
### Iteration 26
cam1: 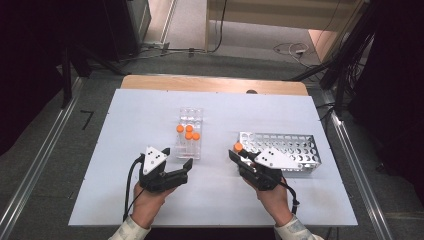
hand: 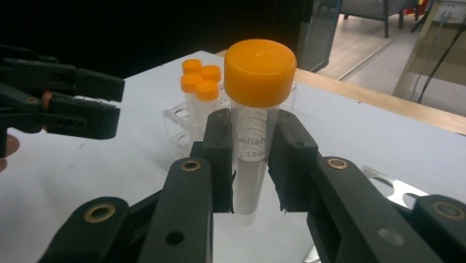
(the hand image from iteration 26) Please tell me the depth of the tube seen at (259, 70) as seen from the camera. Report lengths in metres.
0.07m

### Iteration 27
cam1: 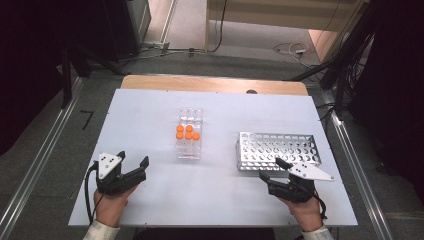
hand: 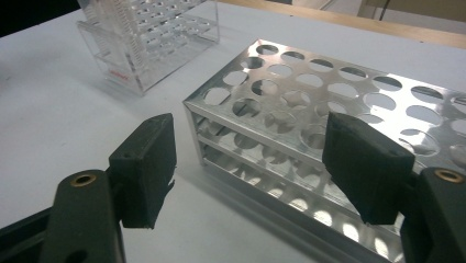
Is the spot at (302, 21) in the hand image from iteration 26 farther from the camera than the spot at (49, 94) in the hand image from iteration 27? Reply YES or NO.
YES
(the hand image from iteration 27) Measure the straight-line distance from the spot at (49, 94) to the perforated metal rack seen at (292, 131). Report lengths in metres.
0.31m
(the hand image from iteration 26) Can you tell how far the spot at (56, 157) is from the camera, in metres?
0.31m
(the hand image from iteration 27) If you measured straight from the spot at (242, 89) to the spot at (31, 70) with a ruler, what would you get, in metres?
0.34m
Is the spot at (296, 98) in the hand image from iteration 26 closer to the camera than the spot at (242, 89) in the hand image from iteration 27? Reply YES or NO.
NO
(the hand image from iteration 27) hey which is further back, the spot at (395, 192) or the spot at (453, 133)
the spot at (453, 133)
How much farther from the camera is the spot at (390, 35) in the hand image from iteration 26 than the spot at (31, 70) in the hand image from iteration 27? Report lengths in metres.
2.66m
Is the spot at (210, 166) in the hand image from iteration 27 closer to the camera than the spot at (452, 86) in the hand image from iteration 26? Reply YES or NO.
YES
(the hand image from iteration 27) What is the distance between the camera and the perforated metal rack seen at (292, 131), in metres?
0.14m
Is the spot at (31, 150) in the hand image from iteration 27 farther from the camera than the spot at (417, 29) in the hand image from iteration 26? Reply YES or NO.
NO
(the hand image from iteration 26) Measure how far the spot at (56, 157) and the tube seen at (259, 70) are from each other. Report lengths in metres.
0.34m
